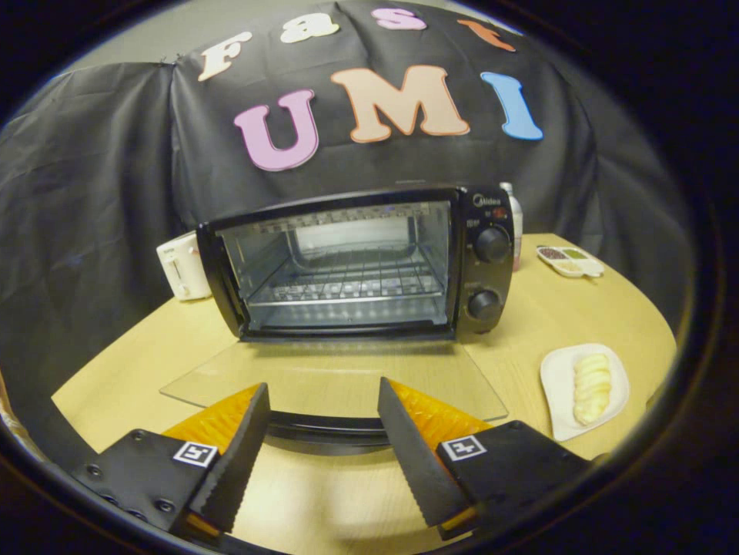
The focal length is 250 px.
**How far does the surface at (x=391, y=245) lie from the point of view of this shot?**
The depth is 490 mm.

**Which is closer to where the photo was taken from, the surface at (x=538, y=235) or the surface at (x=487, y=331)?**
It's the surface at (x=487, y=331).

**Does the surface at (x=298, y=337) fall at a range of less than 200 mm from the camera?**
No

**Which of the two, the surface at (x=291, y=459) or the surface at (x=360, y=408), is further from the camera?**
The surface at (x=360, y=408) is the farther one.

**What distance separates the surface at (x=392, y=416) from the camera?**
Roughly 111 mm.

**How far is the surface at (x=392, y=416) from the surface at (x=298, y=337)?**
About 218 mm.

